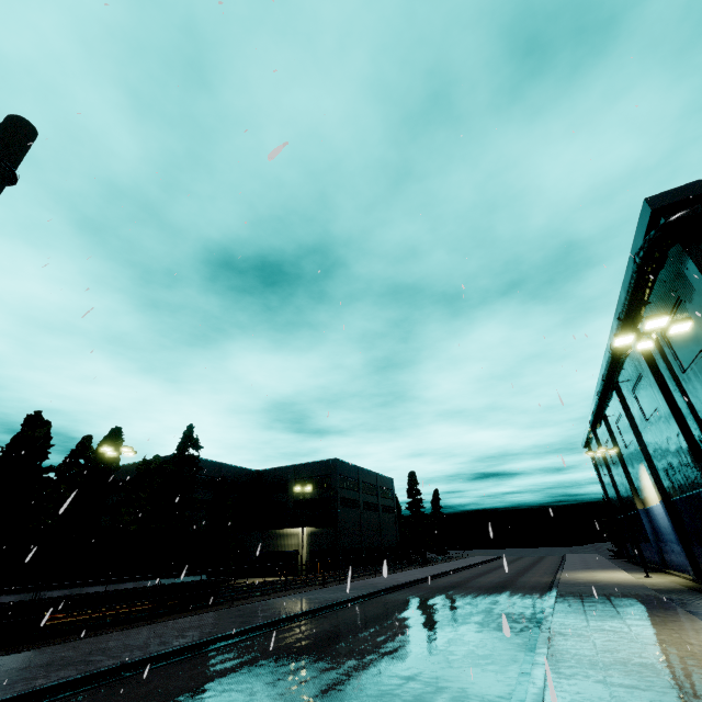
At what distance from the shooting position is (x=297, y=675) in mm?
10070

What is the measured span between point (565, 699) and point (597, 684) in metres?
1.29

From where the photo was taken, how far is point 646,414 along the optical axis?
86.4 feet

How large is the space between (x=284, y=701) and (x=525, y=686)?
5.81m

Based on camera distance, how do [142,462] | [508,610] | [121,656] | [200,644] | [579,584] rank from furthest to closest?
[142,462]
[579,584]
[508,610]
[200,644]
[121,656]

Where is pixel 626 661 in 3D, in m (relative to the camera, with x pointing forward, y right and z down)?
(9.16, 7.20, 8.12)

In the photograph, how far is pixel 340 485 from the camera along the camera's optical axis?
55.3m

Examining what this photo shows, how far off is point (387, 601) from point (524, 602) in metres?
8.10

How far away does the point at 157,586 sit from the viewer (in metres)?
17.9

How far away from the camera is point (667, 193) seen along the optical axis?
15.1 m

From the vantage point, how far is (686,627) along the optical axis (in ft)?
39.9

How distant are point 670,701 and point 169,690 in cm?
1159

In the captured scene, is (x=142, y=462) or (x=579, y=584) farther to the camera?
(x=142, y=462)

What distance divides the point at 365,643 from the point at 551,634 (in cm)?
651

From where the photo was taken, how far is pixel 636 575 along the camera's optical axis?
30156 mm

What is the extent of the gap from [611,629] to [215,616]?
1752cm

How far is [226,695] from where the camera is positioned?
29.0 feet

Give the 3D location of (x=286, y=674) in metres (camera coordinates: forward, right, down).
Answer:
(10.20, -1.87, 9.39)

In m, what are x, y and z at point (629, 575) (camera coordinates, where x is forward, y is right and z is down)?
(28.45, 22.54, 18.18)

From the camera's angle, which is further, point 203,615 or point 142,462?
point 142,462

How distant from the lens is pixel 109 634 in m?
15.0

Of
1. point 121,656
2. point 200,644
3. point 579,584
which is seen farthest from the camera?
point 579,584

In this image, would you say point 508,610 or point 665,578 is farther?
point 665,578
